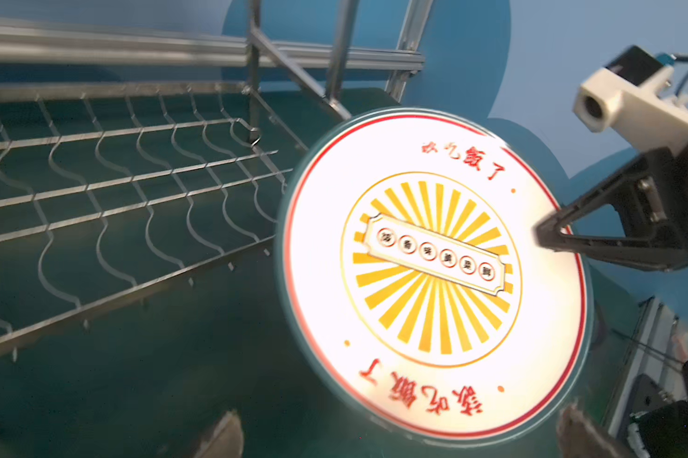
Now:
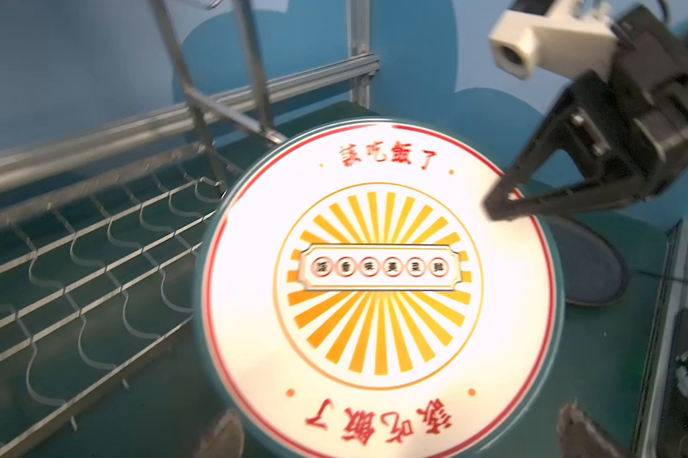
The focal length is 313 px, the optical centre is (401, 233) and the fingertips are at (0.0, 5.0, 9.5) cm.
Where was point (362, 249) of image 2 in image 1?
[424, 233]
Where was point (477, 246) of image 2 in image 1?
[522, 264]
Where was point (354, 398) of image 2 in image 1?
[400, 365]
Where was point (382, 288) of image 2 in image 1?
[436, 275]
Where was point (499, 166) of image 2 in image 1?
[557, 201]
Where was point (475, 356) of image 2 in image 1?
[507, 359]
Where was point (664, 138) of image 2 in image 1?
out of view
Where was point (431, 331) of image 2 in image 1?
[472, 326]
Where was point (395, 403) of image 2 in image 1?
[434, 379]
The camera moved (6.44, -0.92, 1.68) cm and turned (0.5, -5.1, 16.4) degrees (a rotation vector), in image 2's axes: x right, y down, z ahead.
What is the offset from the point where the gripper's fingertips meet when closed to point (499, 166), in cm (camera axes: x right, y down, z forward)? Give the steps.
Same point in image 1: (557, 201)
Lens distortion: small
Corrected for the turn = (557, 201) rotated by (-0.5, 5.1, -16.4) degrees = (577, 153)
Disparity in x = 577 - 499 = 78 px
Pixels from centre = 577 - 401 = 176 px
Depth = (focal length * move right - pixels from centre * move ahead) / disparity = (313 * 6.44 - 176 * 1.68) / 78 = (2015.72 - 295.68) / 78 = 1720.04 / 78 = 22.1 cm
Right of the camera ≈ 7.0 cm
Down from the camera ≈ -4.4 cm
From the fingertips = (right, down, depth) - fingertips = (7.0, -4.4, 22.1) - (0.0, 5.0, 9.5) = (7.0, -9.4, 12.6) cm
Between the fingers? no
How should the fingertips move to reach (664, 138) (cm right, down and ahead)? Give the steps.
Same point in image 1: out of view, so can't triangulate
Estimated depth ≈ 14.1 cm
Right of the camera ≈ 11.9 cm
Down from the camera ≈ -4.1 cm
From the fingertips = (right, down, depth) - fingertips = (11.9, -4.1, 14.1) - (0.0, 5.0, 9.5) = (11.9, -9.1, 4.6) cm
Between the fingers? no
